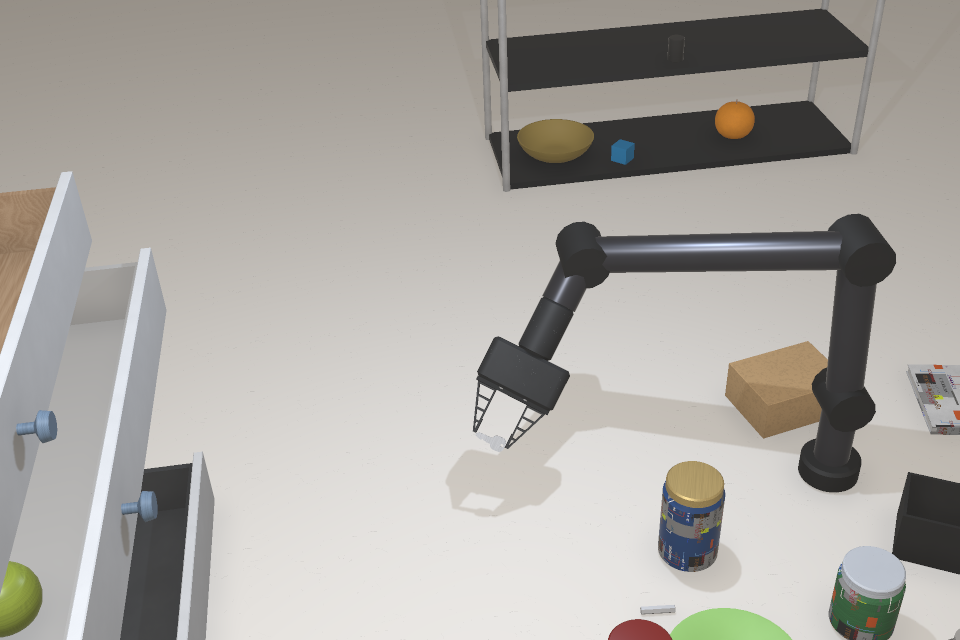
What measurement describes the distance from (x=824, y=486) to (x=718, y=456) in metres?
0.149

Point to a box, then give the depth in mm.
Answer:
(777, 388), 1561 mm

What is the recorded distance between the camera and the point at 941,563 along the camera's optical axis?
1360mm

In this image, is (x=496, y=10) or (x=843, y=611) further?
(x=496, y=10)

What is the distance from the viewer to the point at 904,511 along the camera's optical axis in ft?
4.415

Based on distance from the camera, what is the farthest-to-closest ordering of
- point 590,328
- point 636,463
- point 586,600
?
point 590,328
point 636,463
point 586,600

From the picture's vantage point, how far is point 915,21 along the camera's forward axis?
2.808 m

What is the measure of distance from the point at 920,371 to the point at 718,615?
23.13 inches

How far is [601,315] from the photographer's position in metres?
1.827

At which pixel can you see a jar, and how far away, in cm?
[867,594], 123.0 cm

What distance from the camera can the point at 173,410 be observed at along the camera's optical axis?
5.477 feet

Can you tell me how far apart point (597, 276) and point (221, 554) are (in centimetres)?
60.5

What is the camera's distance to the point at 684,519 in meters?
1.321

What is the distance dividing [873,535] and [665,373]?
1.337 feet

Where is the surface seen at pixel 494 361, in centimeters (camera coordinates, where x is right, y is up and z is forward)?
(1.8, -5.3, 139.3)

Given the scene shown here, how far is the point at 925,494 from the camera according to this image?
140.6cm

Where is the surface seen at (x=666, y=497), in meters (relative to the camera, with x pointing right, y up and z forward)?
(0.226, -0.215, 1.332)

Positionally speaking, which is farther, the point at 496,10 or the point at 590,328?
the point at 496,10

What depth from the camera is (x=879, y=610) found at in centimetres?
123.6
